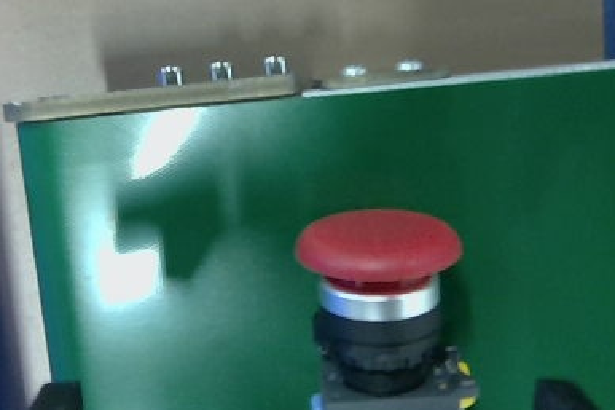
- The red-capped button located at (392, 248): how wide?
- 2.0 centimetres.
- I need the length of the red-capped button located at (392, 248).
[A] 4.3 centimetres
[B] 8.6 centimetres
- [A] 4.3 centimetres
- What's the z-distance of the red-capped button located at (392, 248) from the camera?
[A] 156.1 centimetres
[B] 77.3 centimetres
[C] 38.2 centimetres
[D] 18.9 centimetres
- [D] 18.9 centimetres
